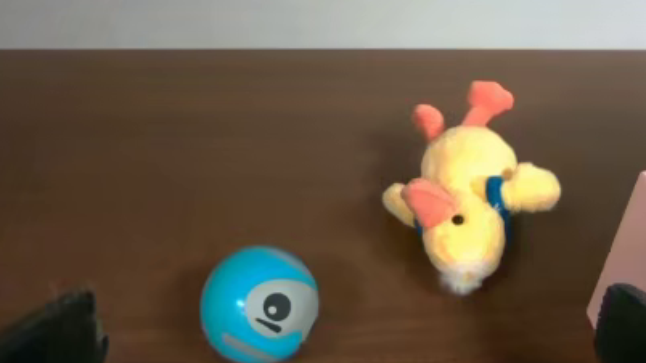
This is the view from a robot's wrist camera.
**Question:** What forward advance puts the fingertips level with the blue ball?
[A] 5.2 cm
[B] 11.0 cm
**Answer:** [B]

**Question:** how far to the yellow plush duck from the fingertips
[A] 52.8 cm
[B] 24.4 cm
**Answer:** [B]

**Question:** right of the claw: the blue ball?
[A] No
[B] Yes
**Answer:** [A]

